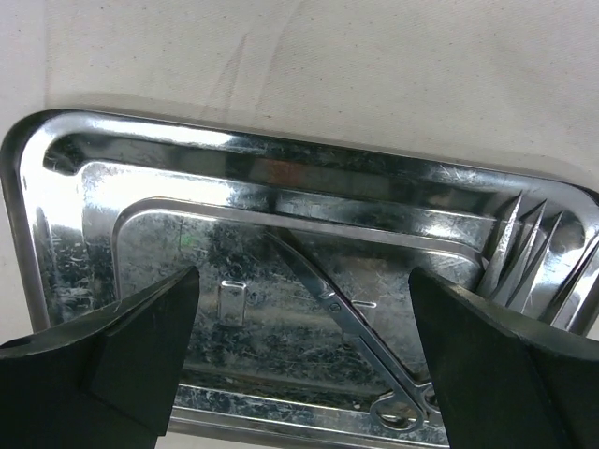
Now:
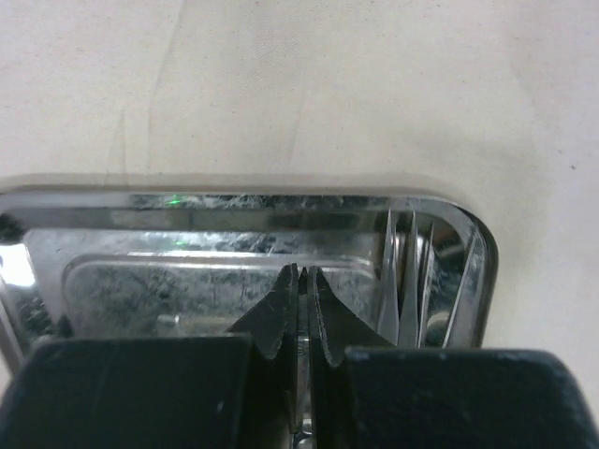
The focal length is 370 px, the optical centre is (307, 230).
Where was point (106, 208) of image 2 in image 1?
[196, 147]
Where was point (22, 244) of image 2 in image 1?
[77, 177]
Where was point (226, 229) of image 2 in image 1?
[330, 192]
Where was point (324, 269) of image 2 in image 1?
[426, 252]
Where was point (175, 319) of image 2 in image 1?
[242, 286]
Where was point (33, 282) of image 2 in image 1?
[80, 223]
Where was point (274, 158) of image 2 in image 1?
[408, 119]
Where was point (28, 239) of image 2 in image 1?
[85, 172]
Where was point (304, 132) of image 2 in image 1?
[450, 94]
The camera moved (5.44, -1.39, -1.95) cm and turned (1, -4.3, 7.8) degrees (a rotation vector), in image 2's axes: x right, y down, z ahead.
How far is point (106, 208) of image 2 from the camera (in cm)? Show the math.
In image 1: (196, 147)
Lens distortion: small
With the camera's turn undone = (196, 147) rotated by (-1, 4.3, -7.8) degrees = (216, 169)
Parallax in x = 216 - 106 = 110 px
Pixels from centre = 216 - 307 = -91 px
Depth = (focal length * move right - pixels from centre * move ahead) / parallax = (370 * 5.44 - (-91) * (-1.95)) / 110 = (2012.8 - 177.45) / 110 = 1835.35 / 110 = 16.7 cm
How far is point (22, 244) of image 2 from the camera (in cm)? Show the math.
In image 1: (77, 177)
Lens distortion: small
With the camera's turn undone = (77, 177) rotated by (-1, 4.3, -7.8) degrees = (110, 214)
Parallax in x = 110 - 22 = 88 px
Pixels from centre = 110 - 307 = -197 px
Depth = (focal length * move right - pixels from centre * move ahead) / parallax = (370 * 5.44 - (-197) * (-1.95)) / 88 = (2012.8 - 384.15) / 88 = 1628.65 / 88 = 18.5 cm
